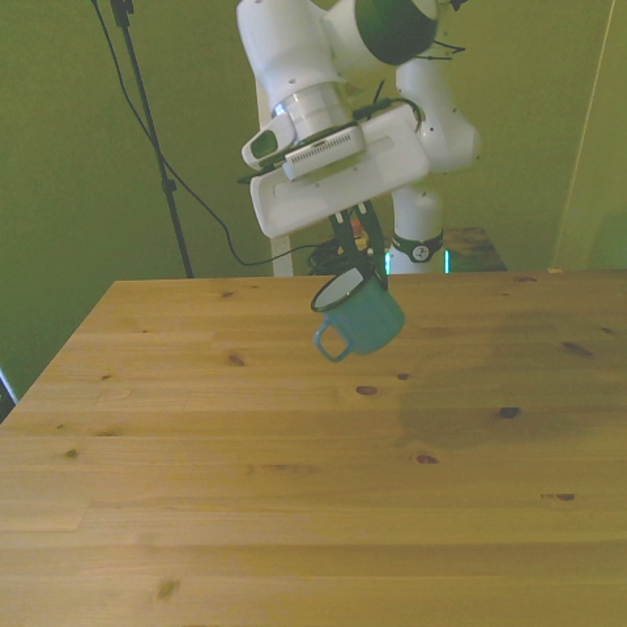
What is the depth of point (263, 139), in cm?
54.4
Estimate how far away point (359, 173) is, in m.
0.55
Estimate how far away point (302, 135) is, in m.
0.53
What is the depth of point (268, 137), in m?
0.54
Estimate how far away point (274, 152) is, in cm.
54.4
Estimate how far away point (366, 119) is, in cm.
55.7
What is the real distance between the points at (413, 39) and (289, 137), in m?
0.16
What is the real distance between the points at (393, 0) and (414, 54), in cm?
5.8
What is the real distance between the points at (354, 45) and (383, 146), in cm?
11.4
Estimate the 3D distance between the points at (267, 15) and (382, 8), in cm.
11.6
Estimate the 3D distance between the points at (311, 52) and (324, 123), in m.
0.07
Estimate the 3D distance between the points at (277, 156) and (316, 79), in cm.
8.8
